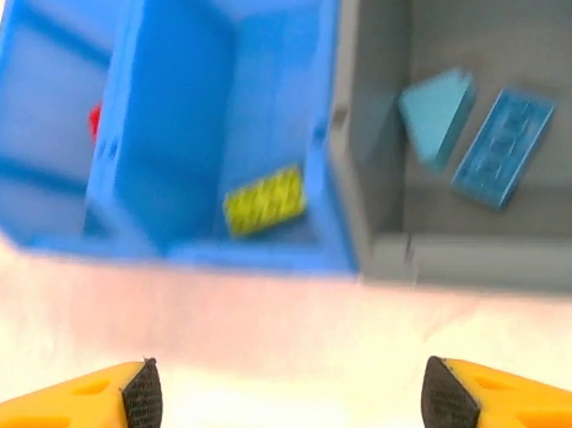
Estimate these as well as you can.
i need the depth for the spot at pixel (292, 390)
13.3 inches
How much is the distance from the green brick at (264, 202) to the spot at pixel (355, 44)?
5.7 inches
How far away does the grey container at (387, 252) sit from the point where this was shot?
10.3 inches
